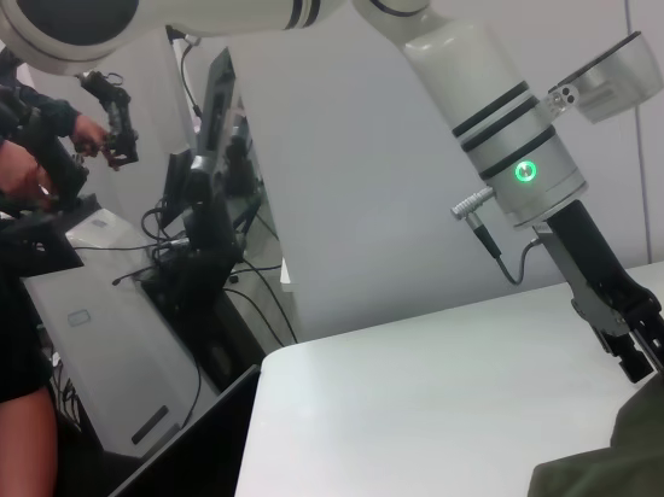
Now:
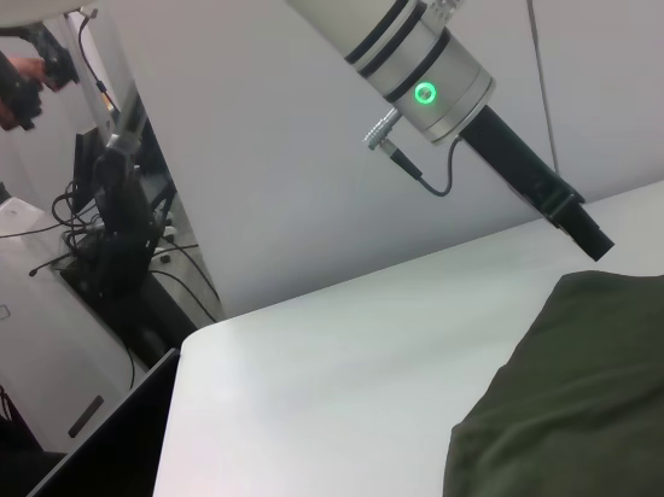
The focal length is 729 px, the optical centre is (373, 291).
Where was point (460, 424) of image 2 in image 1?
[544, 463]
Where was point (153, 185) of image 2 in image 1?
[236, 207]
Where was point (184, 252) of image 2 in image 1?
[258, 273]
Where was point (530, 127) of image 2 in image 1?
[621, 176]
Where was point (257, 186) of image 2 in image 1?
[348, 215]
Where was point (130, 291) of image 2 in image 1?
[205, 307]
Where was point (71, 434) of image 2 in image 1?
[134, 440]
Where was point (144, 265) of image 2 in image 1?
[220, 283]
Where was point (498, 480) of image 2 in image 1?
out of view
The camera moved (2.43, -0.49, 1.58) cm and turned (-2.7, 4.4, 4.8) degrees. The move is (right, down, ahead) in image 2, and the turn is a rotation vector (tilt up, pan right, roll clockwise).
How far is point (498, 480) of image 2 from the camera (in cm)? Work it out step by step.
In image 1: out of view, so can't triangulate
Depth ≈ 42.4 cm
